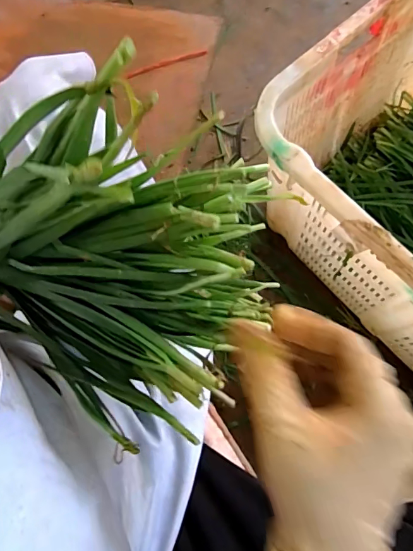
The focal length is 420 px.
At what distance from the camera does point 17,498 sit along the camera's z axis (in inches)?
8.67

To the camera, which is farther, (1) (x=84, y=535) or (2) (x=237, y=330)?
(1) (x=84, y=535)

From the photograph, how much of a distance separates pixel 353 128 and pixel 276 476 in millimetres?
755

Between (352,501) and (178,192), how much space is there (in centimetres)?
17.9

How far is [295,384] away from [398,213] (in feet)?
2.10

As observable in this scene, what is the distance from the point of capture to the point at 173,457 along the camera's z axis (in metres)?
0.42

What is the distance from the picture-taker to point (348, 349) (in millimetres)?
223

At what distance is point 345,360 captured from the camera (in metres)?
0.22

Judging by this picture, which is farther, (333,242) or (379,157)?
(379,157)

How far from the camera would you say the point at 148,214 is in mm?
241

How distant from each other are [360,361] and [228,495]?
0.756ft

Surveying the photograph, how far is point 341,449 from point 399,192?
0.66 m

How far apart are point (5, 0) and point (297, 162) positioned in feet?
2.06

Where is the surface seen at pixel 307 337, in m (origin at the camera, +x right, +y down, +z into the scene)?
(0.059, 0.035, 0.246)

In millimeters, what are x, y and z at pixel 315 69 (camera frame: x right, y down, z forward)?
(147, -277, 547)

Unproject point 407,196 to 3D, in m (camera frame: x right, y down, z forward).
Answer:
(0.365, -0.144, 0.747)

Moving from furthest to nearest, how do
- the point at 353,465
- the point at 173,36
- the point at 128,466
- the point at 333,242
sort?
the point at 173,36, the point at 333,242, the point at 128,466, the point at 353,465

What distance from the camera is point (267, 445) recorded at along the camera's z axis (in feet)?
0.68

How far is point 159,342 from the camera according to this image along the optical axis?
0.868 feet

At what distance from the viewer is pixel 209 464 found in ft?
1.34

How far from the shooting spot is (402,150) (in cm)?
74.8

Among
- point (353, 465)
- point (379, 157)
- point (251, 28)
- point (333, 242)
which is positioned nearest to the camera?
point (353, 465)

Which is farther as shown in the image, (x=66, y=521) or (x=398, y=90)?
(x=398, y=90)
